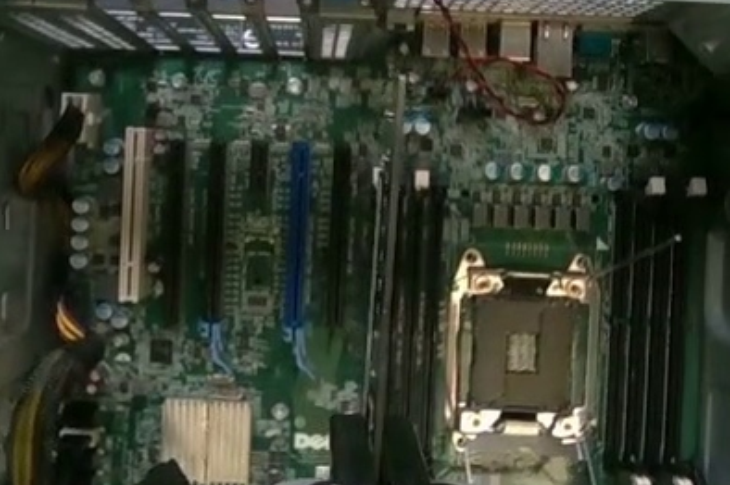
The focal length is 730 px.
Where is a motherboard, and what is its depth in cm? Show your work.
Location: (308, 243)
Edges: (74, 277), (681, 280)
Size in pixels = √((681 − 74)² + (280 − 277)²) = 607 px
Real size ≈ 31.0 cm
Depth = focal length × real size ÷ size in pixels = 730 × 31.0 ÷ 607 = 37.3 cm
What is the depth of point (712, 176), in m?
0.368
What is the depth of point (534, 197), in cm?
37.2
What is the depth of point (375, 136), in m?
0.373
